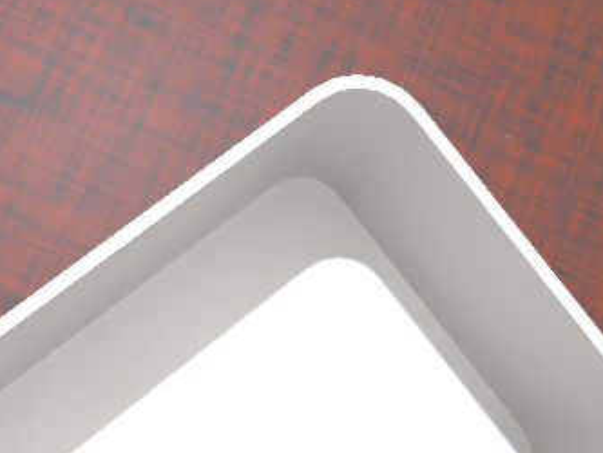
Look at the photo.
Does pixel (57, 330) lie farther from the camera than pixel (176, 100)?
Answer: no
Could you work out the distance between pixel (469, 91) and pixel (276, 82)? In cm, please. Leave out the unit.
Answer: 4.8
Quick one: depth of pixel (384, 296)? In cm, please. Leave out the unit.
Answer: 21.6
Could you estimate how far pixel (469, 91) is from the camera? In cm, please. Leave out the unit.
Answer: 23.1
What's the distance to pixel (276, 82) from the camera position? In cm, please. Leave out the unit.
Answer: 22.4
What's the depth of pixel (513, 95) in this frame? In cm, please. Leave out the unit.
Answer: 23.2
